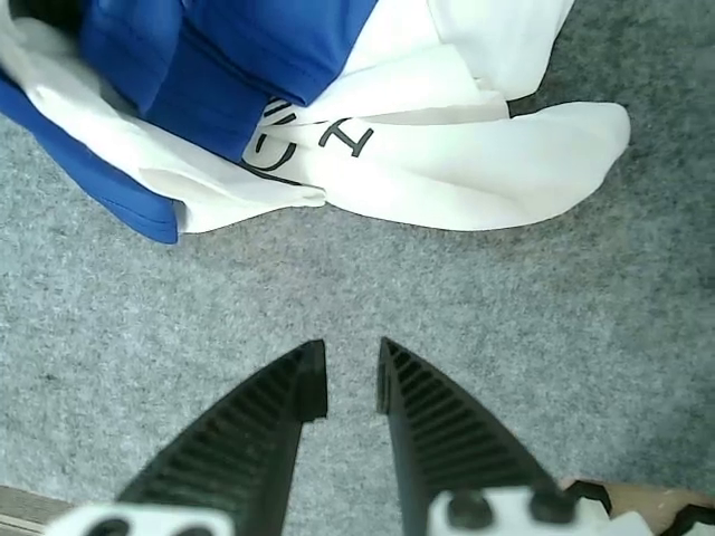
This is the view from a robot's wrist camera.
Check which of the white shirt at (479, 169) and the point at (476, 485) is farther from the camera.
The white shirt at (479, 169)
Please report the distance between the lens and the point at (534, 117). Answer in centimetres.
17.8 cm
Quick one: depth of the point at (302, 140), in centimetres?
20.1 cm
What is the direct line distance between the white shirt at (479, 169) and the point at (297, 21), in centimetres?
9.0 cm
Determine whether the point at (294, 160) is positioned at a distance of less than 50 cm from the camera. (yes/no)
Yes
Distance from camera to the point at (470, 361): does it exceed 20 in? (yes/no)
No
